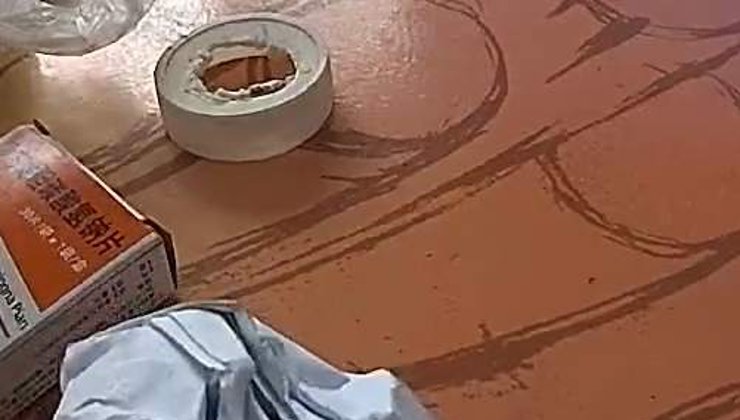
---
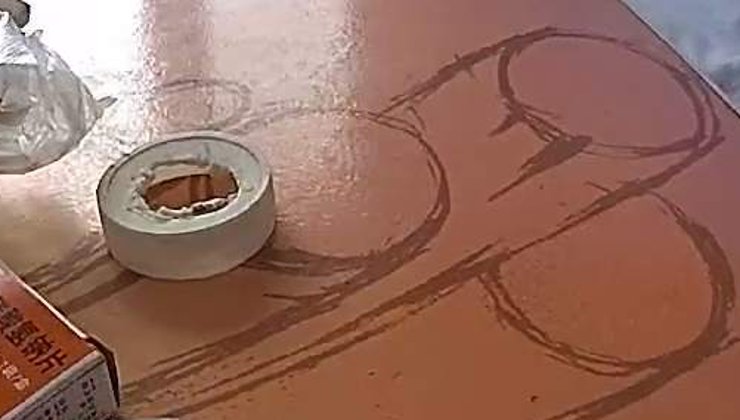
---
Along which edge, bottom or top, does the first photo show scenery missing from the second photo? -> Bottom.
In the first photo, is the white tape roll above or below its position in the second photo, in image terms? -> Above.
